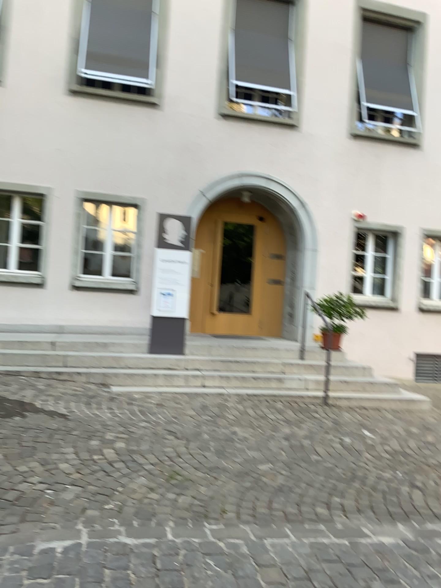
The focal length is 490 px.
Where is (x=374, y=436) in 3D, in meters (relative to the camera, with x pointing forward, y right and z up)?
(4.80, 1.52, -1.46)

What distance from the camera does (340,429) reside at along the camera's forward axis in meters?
4.91

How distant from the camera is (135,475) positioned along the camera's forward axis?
348 centimetres

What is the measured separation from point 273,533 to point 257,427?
202 cm

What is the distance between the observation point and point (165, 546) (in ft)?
8.38

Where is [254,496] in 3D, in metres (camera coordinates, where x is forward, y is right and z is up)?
(3.31, 0.24, -1.41)

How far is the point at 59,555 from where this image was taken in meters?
2.39

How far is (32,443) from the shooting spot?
3852 millimetres

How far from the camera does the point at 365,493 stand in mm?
3496

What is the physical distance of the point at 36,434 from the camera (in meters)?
4.06

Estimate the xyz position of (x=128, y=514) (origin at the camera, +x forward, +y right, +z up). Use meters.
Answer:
(2.91, -0.54, -1.35)

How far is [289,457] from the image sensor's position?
4098 mm

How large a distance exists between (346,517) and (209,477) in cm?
99

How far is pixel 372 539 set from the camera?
9.25 feet
